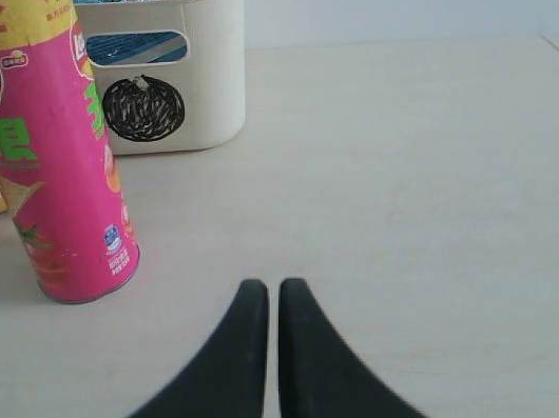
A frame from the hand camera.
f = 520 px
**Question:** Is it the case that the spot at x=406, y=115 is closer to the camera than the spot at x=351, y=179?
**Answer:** no

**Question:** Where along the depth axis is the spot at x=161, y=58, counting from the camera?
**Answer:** Around 408 millimetres.

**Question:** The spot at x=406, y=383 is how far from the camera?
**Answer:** Approximately 289 millimetres.

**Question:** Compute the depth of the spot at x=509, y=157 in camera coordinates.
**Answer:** That's 445 millimetres.

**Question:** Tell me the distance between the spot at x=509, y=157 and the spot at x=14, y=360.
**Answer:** Somewhere around 398 millimetres.

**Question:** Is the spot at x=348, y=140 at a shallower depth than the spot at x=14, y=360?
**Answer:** no

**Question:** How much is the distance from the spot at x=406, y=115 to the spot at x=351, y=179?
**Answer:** It comes to 121 millimetres.

